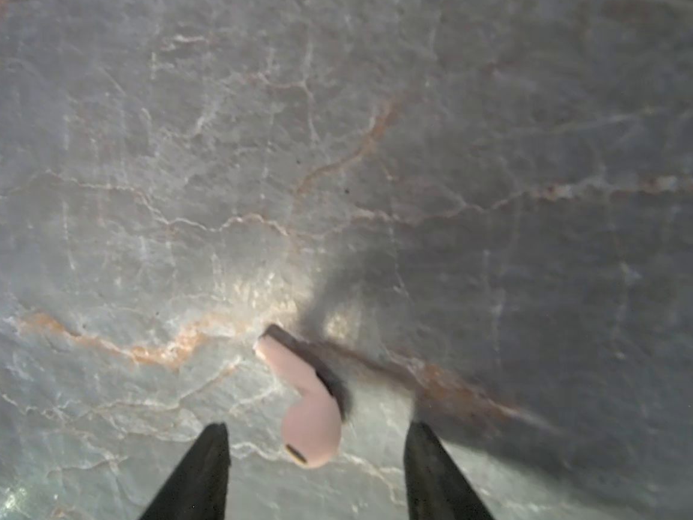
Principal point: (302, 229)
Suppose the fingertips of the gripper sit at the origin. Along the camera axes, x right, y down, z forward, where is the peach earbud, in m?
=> (-0.001, -0.001, 0.009)
